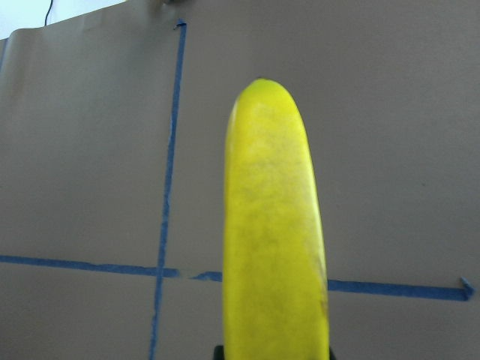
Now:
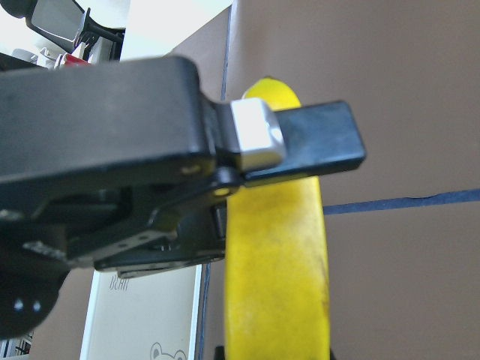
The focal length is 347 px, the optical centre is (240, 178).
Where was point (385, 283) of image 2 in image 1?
[64, 323]
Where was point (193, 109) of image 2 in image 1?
moved
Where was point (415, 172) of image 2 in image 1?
[96, 244]
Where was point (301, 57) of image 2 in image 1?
[50, 121]
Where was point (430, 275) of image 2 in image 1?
[88, 320]
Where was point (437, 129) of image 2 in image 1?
[113, 216]
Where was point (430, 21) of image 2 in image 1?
[127, 132]
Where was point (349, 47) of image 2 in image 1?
[81, 129]
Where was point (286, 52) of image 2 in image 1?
[40, 111]
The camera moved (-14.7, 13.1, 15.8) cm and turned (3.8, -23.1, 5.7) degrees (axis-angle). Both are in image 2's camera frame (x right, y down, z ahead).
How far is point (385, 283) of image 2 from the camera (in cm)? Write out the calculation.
Match in image 1: (64, 323)
Lens distortion: small
With the camera's turn undone = (64, 323) rotated by (-3.8, 23.1, -5.7) degrees = (229, 344)
Shift in x = 229 − 385 = -156 px
Pixels from centre = 229 − 240 = -11 px
Depth = (focal length × move right − pixels from centre × move ahead) / shift = (347 × (-14.7) − (-11) × 15.8) / (-156) = (-5100.9 − (-173.8)) / (-156) = -4927.1 / (-156) = 31.6 cm
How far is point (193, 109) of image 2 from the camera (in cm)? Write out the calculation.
Match in image 1: it moved, so can't triangulate
Depth by eye ≈ 7.7 cm
